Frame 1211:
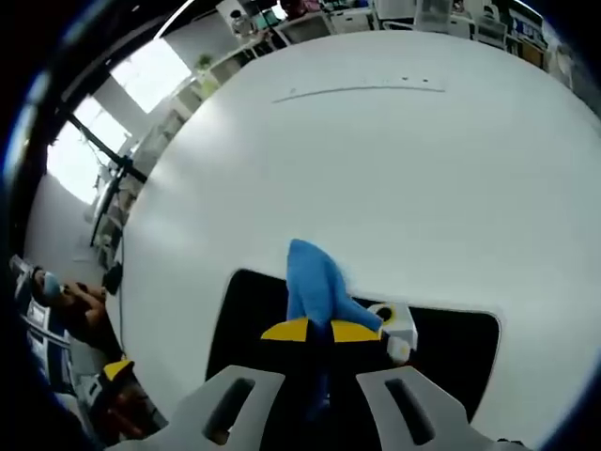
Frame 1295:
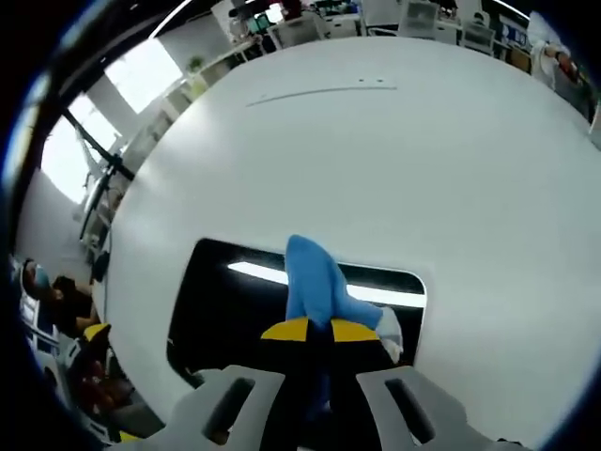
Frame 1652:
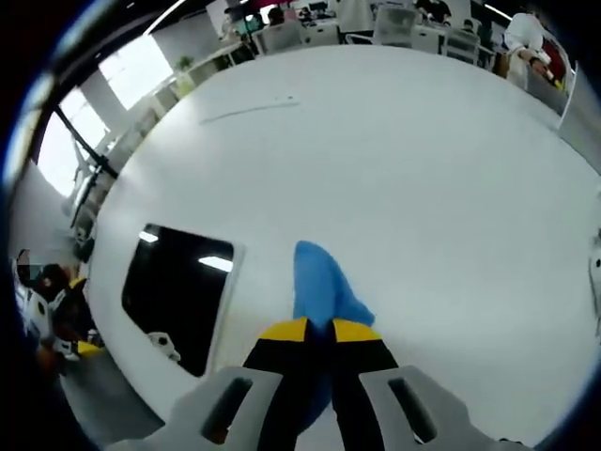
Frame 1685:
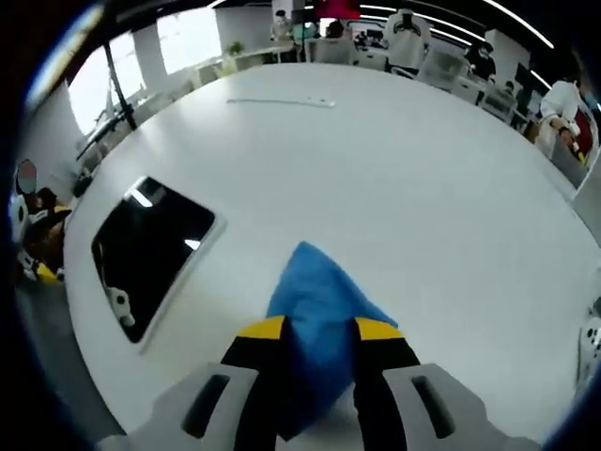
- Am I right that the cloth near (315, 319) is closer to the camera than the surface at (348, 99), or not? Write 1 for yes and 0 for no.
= 1
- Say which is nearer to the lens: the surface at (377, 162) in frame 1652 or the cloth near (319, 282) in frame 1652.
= cloth near (319, 282) in frame 1652
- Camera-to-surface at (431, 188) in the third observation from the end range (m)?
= 0.155
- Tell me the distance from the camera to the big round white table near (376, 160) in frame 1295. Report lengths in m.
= 0.186
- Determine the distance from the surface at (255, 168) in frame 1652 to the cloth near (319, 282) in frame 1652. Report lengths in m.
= 0.197
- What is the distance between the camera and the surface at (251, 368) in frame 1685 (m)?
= 0.058
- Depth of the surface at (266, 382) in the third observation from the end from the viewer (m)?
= 0.052
